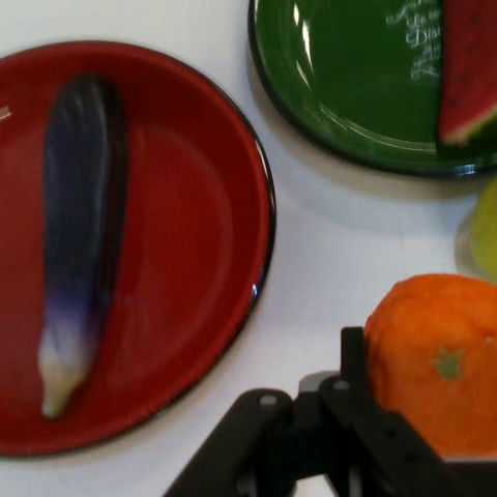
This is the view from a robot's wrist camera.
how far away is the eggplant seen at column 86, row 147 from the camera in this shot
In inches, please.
Approximately 13.8 inches.
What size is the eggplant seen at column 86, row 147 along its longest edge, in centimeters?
It's 17.9 centimeters long.
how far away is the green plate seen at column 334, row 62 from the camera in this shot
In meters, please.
Close to 0.400 meters.
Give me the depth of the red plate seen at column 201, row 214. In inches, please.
Depth: 14.8 inches.
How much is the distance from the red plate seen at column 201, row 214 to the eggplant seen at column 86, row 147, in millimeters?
Roughly 73 millimeters in a straight line.
